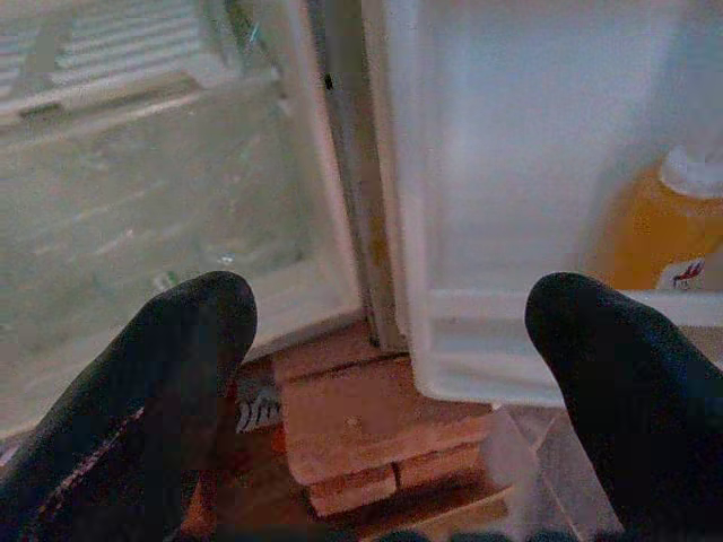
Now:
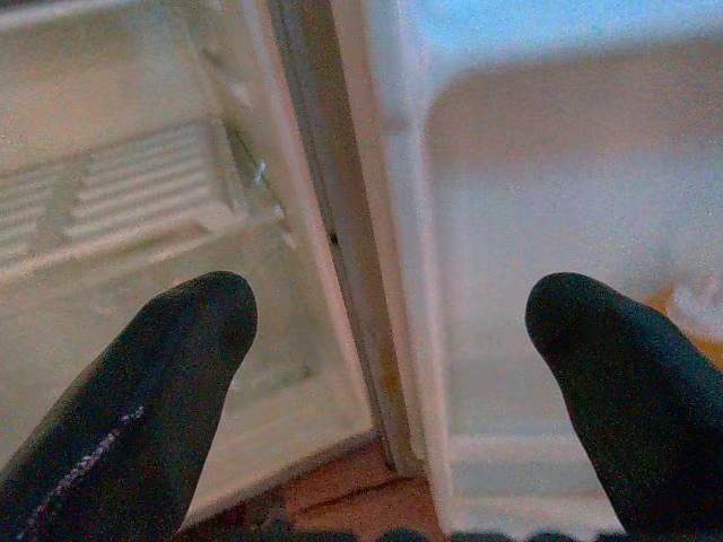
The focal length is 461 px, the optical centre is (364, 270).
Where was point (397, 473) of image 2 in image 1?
[380, 349]
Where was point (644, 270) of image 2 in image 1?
[641, 128]
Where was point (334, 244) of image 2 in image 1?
[330, 94]
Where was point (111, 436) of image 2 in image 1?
on the gripper
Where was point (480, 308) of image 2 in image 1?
[472, 168]
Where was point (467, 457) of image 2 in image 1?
[446, 309]
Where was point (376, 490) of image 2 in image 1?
[361, 365]
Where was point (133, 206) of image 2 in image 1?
[121, 54]
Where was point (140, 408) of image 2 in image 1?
on the gripper
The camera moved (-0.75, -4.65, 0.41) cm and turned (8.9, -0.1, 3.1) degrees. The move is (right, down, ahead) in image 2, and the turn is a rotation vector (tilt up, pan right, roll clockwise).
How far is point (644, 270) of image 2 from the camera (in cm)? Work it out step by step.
In image 1: (641, 128)
Lens distortion: small
Corrected for the turn = (641, 128) rotated by (-8.9, 0.1, -3.1) degrees = (626, 189)
Shift in y = 189 - 270 = -81 px
Pixels from centre = 189 - 270 = -81 px
Depth = (focal length * move down - pixels from centre * move ahead) / shift = (461 * (-4.65) - (-81) * 0.41) / (-81) = (-2143.65 - (-33.21)) / (-81) = -2110.44 / (-81) = 26.1 cm
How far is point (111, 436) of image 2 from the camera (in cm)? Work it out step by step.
In image 1: it moves with the camera, so can't triangulate
Depth ≈ 5.6 cm
